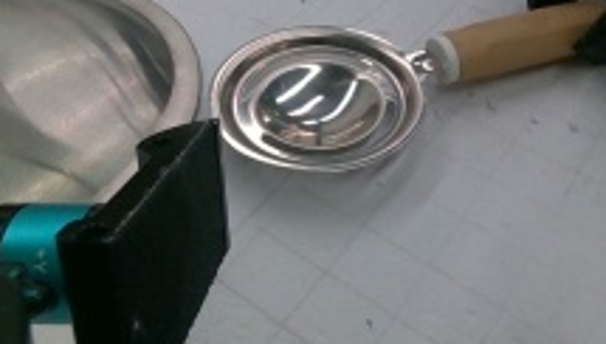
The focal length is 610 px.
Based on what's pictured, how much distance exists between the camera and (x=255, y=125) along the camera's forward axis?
20.5cm

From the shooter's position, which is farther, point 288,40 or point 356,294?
point 288,40

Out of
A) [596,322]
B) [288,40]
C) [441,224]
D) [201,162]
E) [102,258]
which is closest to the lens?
[102,258]

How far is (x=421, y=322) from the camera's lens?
0.556ft

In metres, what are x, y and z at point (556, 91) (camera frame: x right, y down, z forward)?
(0.097, -0.030, 0.222)

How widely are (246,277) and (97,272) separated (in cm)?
11.0

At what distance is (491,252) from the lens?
18.2cm

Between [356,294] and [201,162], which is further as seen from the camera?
[356,294]

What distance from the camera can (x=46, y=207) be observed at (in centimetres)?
8.4

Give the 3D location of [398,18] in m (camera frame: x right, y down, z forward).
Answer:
(0.041, -0.065, 0.252)

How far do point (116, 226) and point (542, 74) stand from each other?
197 mm

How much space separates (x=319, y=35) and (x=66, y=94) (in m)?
0.091

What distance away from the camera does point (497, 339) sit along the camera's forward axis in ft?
0.542

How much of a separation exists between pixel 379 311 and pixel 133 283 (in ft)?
0.352

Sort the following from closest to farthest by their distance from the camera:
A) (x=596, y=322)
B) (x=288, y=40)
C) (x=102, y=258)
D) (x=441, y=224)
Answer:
(x=102, y=258) → (x=596, y=322) → (x=441, y=224) → (x=288, y=40)

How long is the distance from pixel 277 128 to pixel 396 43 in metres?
0.071

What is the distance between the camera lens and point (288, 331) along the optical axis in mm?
170

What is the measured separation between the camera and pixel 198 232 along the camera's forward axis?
0.097 meters

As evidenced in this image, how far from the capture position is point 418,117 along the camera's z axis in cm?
20.4

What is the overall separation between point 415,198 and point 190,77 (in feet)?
0.312

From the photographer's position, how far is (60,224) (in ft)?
0.263

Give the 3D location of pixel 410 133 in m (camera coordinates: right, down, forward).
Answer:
(0.036, -0.013, 0.203)

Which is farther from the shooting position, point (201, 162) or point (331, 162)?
point (331, 162)
